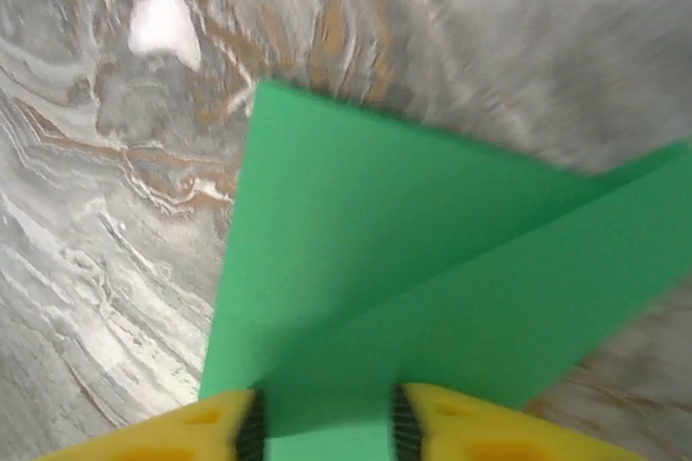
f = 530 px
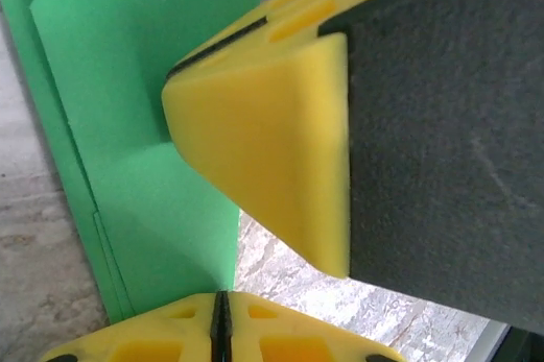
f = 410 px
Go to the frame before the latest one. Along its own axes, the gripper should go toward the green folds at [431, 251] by 1.7 centimeters to the right and 2.7 centimeters up.
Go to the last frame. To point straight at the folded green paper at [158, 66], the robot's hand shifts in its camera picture up.
